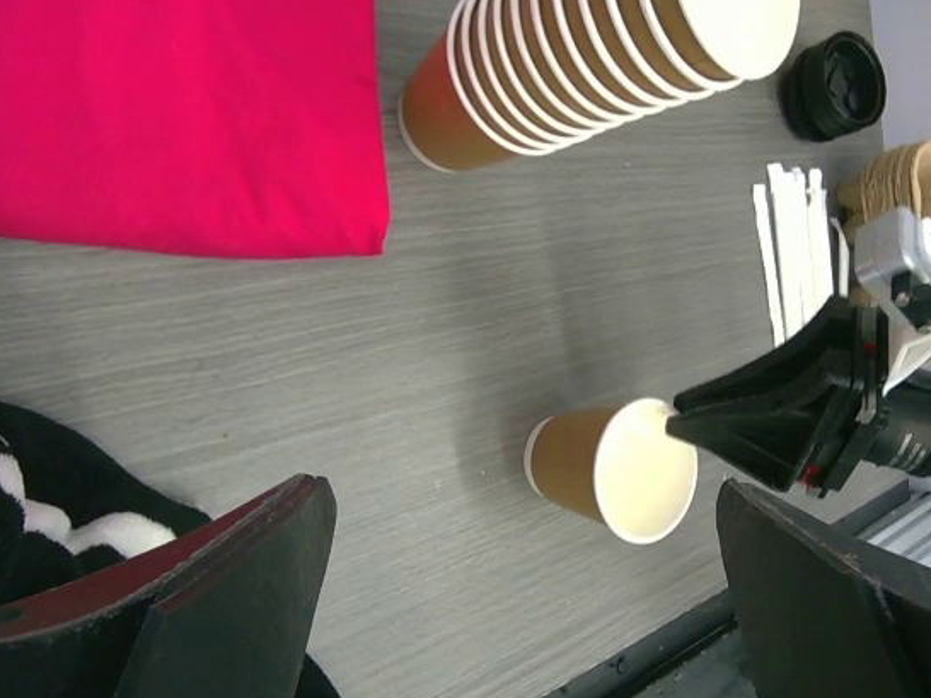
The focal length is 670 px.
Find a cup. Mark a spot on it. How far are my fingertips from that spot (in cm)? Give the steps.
Where the fingertips would meet: at (523, 488), depth: about 14.9 cm
Cup: at (607, 463), depth: about 39.1 cm
Ahead = object depth - fingertip depth = 39.1 - 14.9 = 24.2 cm
Right of the fingertips: about 4.4 cm
Down from the fingertips: about 1.5 cm
Total distance = sqrt(ahead^2 + right^2 + down^2) = sqrt(24.2^2 + 4.4^2 + 1.5^2) = 24.6 cm
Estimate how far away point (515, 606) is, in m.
0.466
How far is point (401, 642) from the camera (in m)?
0.415
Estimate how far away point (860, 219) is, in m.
0.672
